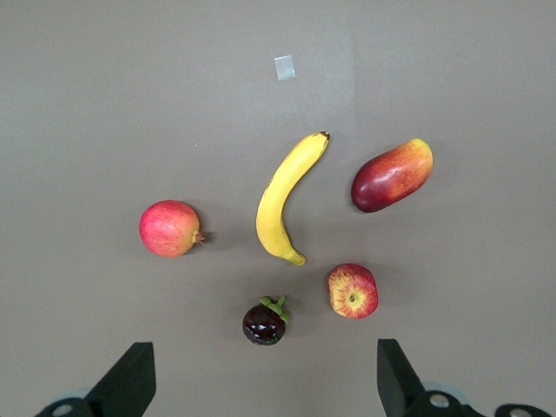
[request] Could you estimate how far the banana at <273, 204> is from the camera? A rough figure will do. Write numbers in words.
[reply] Five hundred six millimetres
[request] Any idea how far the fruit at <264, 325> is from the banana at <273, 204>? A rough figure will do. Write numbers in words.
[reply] One hundred sixty-nine millimetres
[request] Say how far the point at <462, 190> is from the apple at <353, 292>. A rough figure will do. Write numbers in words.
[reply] Two hundred twelve millimetres
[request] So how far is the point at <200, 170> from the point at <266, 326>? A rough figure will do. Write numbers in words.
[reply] Two hundred thirty-eight millimetres
